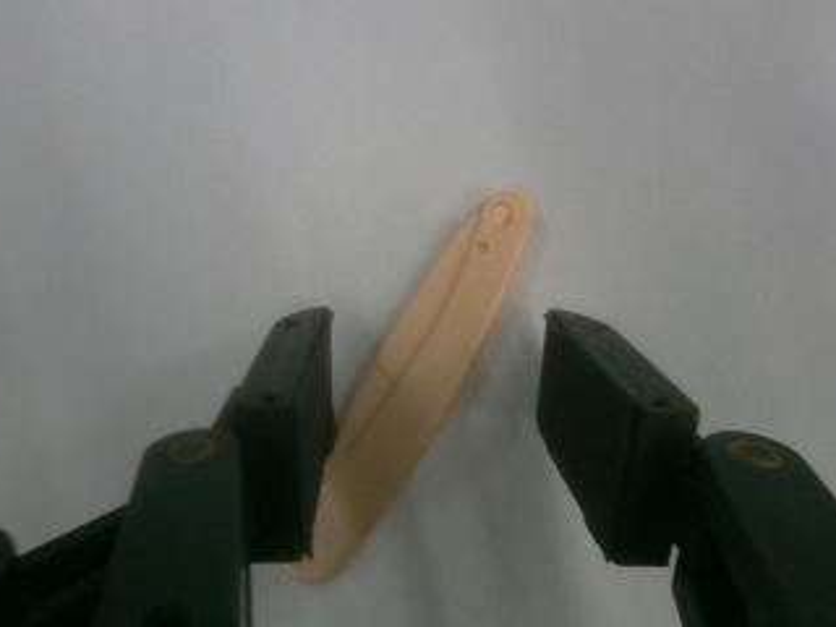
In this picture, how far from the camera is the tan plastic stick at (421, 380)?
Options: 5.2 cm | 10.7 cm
10.7 cm
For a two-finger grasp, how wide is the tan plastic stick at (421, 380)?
1.8 cm
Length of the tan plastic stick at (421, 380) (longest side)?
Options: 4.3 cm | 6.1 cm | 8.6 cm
8.6 cm
